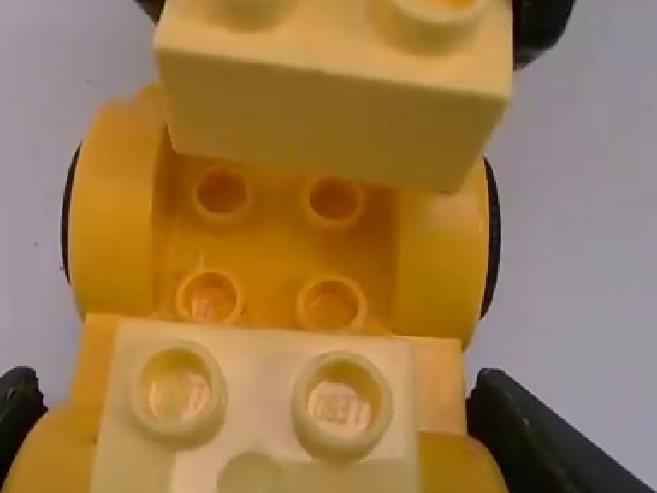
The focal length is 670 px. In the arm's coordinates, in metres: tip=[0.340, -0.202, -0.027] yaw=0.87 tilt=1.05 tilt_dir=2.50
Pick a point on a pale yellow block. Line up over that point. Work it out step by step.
Pale yellow block: pixel (255, 476)
Spot straight below the gripper: (249, 408)
Error right in the image: about 0.004 m
Error up in the image: about -0.014 m
Image right, in the arm's axes = (cos(yaw), sin(yaw)) = (cos(0.87), sin(0.87)) = (0.645, 0.764)
Image up, in the arm's axes = (-sin(yaw), cos(yaw)) = (-0.764, 0.645)
Move = error right * image right + error up * image up = 0.004 * (0.645, 0.764) + (-0.014) * (-0.764, 0.645) = (0.013, -0.006) m
Goal = tip + move = (0.340, -0.202) + (0.013, -0.006) = (0.353, -0.208) m
Length of the move = sqrt(0.013^2 + (-0.006)^2) = 0.014 m
Lined up before moving (within 0.02 m)? 0.014 < 0.02, so yes
